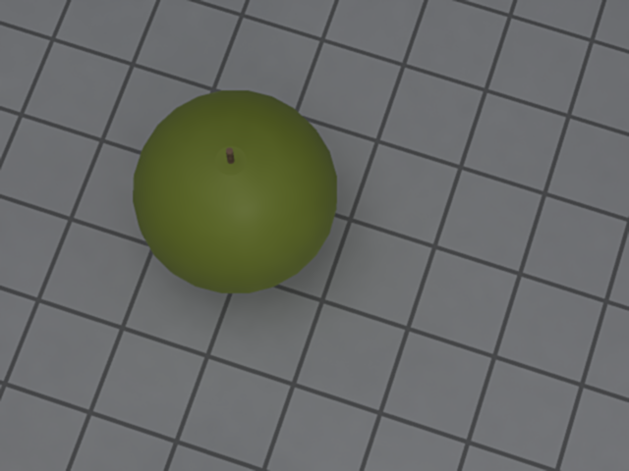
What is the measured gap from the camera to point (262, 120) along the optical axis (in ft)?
1.824

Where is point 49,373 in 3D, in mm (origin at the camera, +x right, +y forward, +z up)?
(-102, 596, -53)

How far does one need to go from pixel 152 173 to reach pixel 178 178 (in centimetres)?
1.3

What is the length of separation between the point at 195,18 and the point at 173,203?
4.71 inches

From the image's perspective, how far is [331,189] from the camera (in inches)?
22.33

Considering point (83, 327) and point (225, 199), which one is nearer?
point (225, 199)

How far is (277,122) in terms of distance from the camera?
1.830 ft

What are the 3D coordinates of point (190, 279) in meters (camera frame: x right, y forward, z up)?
(-0.045, 0.568, -0.016)

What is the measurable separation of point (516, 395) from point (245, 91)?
0.510 ft

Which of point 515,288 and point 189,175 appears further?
point 515,288

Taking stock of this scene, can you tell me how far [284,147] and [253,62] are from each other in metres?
0.091

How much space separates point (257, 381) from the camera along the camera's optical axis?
0.595 meters

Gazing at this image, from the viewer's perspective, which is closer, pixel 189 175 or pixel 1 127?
pixel 189 175

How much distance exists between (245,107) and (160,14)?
0.330 feet

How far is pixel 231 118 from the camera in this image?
0.554m

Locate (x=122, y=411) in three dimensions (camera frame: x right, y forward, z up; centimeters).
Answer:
(-7.3, 59.2, -6.7)

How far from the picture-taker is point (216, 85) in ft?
2.070

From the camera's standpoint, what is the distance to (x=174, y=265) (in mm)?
564

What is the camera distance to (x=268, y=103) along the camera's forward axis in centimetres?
56.5

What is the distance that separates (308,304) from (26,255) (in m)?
0.113

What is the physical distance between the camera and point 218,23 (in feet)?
2.097
